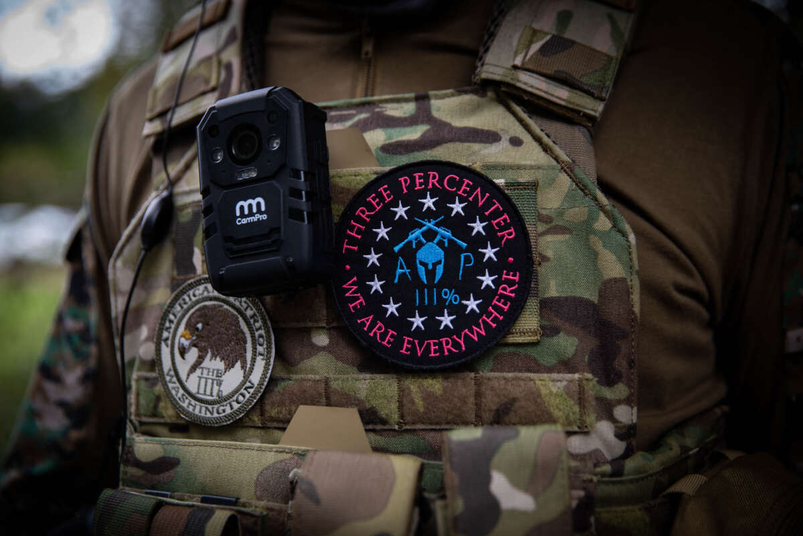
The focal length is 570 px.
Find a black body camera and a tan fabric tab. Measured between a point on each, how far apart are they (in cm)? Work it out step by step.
Black body camera: at (265, 193), depth ≈ 24.7 cm
Tan fabric tab: at (326, 429), depth ≈ 26.2 cm
Gap in the image plane ≈ 10.9 cm
Depth gap = 26.2 − 24.7 = 1.5 cm
Straight-line distance = √(gap in the image plane² + depth gap²) = √(10.9² + 1.5²) = 11.0 cm
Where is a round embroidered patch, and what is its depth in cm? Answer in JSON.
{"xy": [430, 264], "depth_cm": 25.3}
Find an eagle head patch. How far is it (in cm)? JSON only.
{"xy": [213, 354], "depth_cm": 27.8}
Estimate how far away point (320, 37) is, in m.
0.34
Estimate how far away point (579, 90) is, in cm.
26.9
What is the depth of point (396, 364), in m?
0.25
